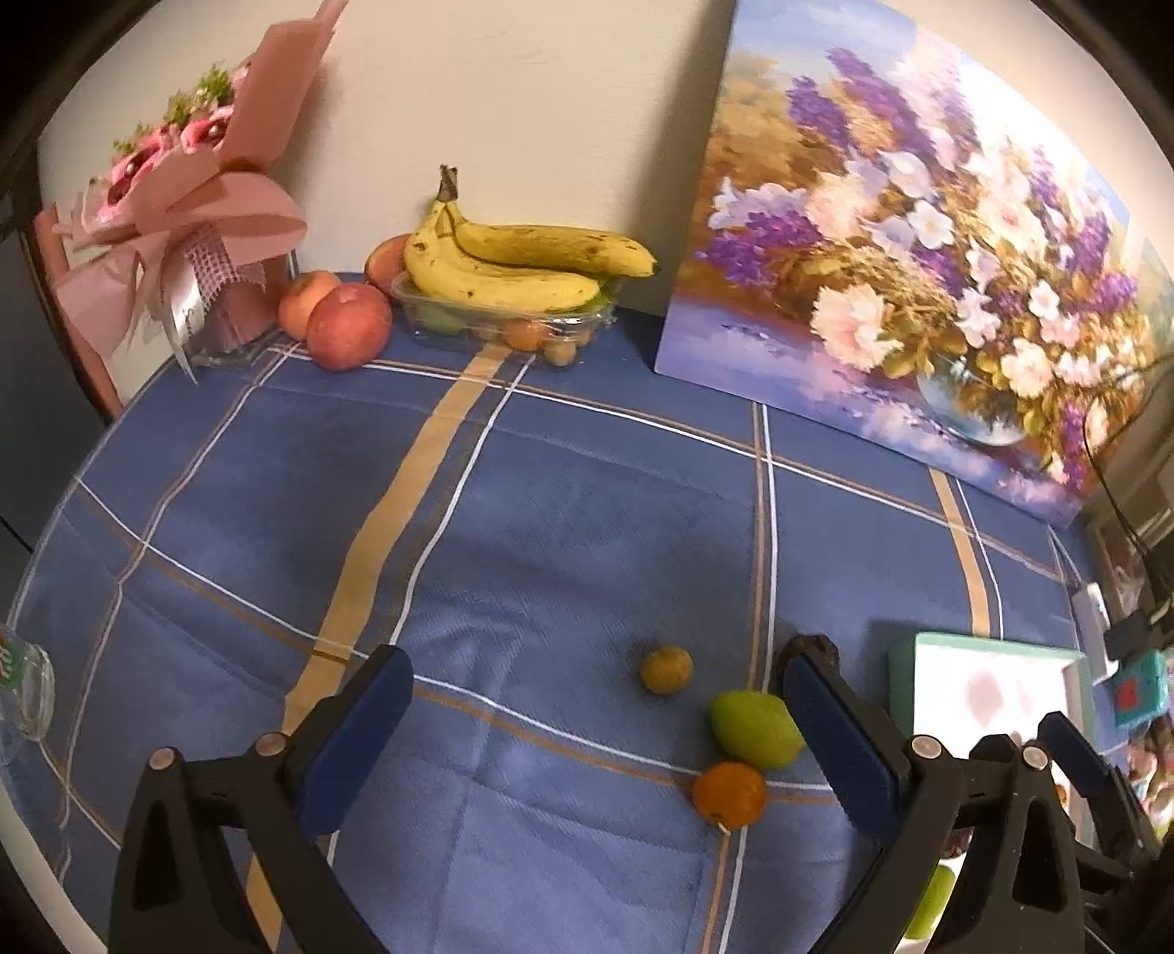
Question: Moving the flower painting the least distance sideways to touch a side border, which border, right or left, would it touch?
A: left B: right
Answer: B

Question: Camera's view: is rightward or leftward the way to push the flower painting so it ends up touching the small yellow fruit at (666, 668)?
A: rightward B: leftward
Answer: B

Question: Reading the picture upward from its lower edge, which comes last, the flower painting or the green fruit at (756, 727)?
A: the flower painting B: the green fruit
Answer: A

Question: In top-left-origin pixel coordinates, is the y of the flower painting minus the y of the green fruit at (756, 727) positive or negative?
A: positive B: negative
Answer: B

